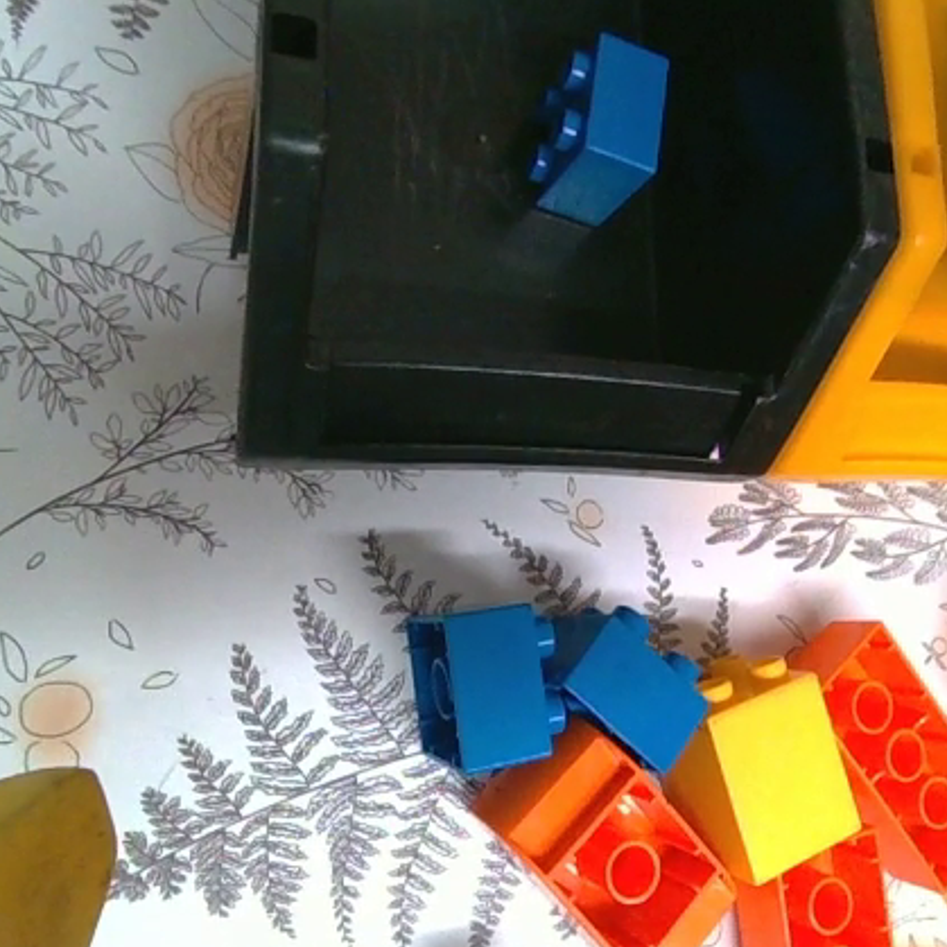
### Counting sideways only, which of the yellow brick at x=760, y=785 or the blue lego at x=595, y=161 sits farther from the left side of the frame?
The yellow brick.

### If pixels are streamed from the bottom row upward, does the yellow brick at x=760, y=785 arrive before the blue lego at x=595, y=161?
Yes.

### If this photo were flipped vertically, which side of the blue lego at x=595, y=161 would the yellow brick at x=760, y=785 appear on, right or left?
Right.

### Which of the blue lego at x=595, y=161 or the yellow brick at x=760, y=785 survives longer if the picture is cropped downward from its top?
The yellow brick.

